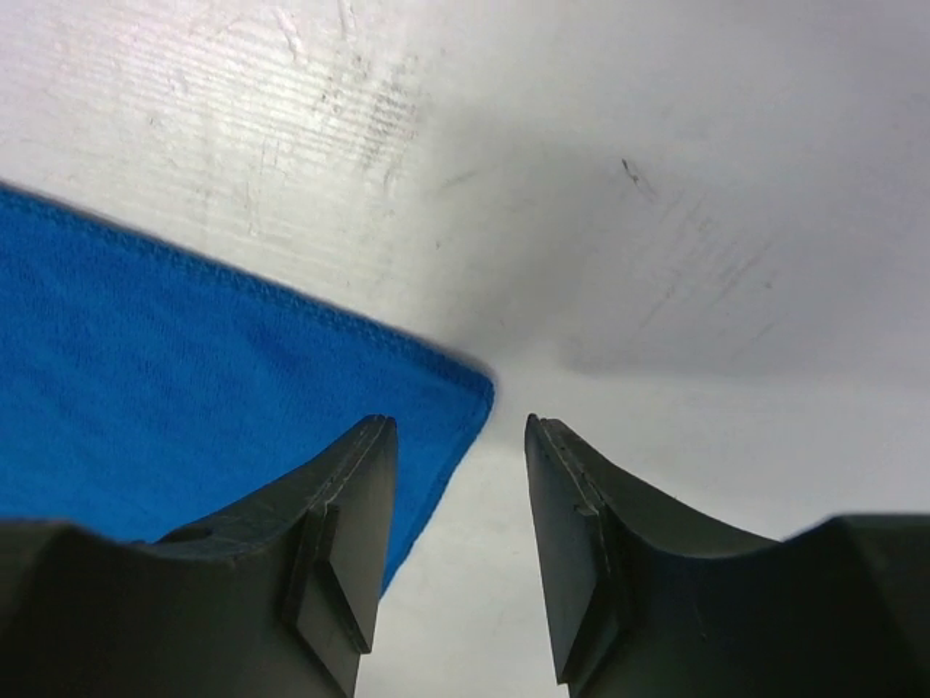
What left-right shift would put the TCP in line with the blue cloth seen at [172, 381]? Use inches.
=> left: 4 inches
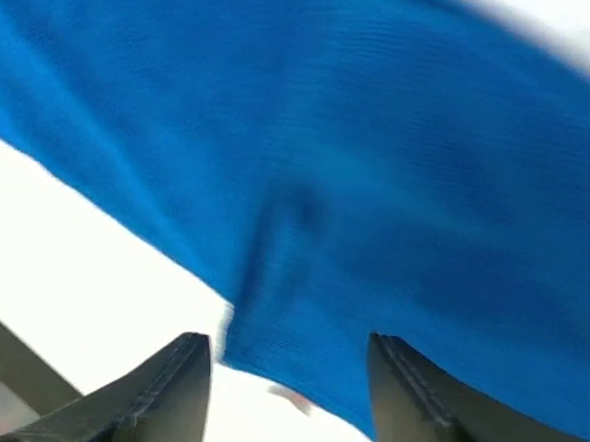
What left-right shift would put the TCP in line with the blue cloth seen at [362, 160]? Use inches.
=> right: 1 inch
